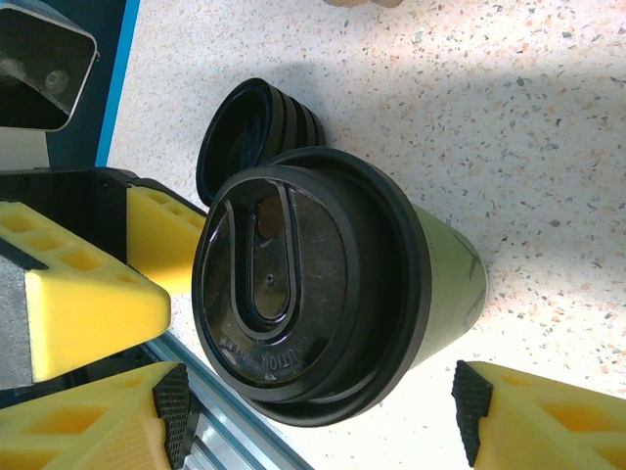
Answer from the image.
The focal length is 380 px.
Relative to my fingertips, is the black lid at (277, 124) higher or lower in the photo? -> higher
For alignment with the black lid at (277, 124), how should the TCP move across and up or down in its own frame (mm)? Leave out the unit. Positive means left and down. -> +24, -33
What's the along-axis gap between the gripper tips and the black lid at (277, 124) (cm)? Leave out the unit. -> 16.4
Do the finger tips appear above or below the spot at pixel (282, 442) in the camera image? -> above
